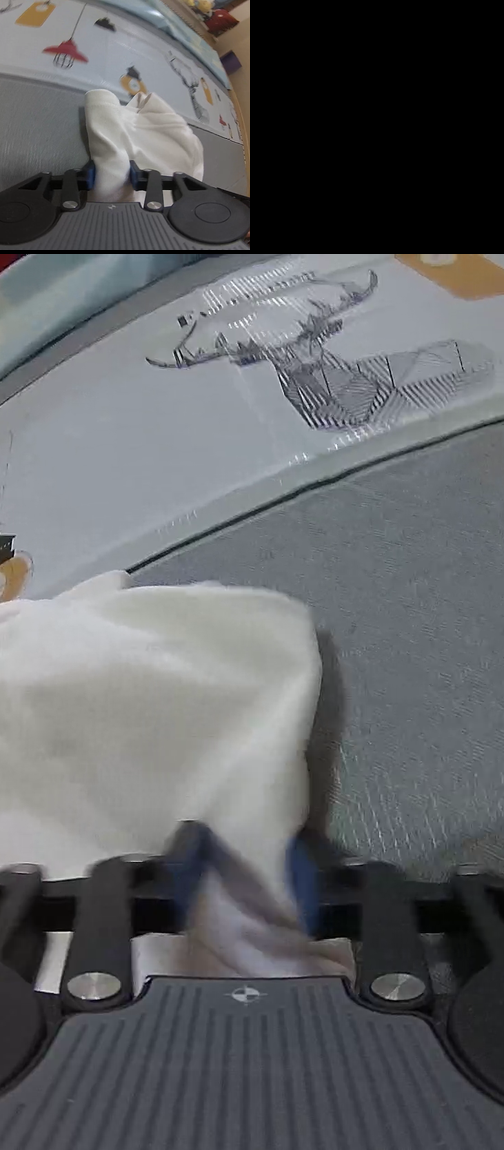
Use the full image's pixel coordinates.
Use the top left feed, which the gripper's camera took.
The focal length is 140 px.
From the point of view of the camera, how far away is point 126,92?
238 mm

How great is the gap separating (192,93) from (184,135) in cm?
27.8

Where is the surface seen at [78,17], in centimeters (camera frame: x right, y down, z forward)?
(-9.9, -24.4, 24.2)

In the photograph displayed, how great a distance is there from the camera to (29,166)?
12.4 cm

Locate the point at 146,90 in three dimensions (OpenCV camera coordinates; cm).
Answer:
(4.3, -6.7, 27.2)

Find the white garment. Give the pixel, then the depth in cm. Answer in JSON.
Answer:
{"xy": [136, 131], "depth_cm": 18.1}

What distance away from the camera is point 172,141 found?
0.611 ft

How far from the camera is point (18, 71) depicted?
14.3 cm

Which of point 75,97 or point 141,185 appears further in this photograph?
point 75,97

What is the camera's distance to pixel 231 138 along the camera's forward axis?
556 mm

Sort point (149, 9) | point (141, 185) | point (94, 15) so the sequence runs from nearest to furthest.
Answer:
point (141, 185), point (94, 15), point (149, 9)

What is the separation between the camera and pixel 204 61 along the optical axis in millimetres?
644

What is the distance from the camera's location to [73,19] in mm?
231

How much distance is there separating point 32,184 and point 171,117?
17.9cm

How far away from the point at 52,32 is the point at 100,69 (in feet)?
0.389

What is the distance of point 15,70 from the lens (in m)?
0.141

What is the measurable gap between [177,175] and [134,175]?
0.110ft
